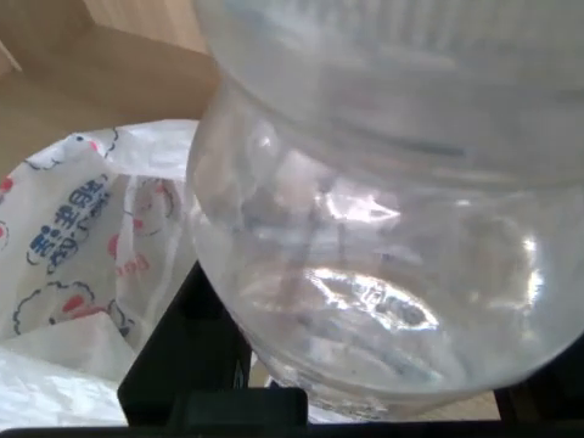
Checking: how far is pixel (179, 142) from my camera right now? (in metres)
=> Looks like 0.406 meters.
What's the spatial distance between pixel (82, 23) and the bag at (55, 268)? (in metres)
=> Roughly 0.458 meters in a straight line.
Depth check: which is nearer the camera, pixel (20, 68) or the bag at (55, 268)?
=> The bag at (55, 268) is in front.
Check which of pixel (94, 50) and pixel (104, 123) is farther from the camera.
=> Pixel (94, 50), I'd say.
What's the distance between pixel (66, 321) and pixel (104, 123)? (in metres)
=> Roughly 0.292 meters.
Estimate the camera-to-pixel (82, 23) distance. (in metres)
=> About 0.659 meters.
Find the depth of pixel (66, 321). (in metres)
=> Roughly 0.350 meters.
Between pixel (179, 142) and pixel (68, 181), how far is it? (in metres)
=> I get 0.123 meters.
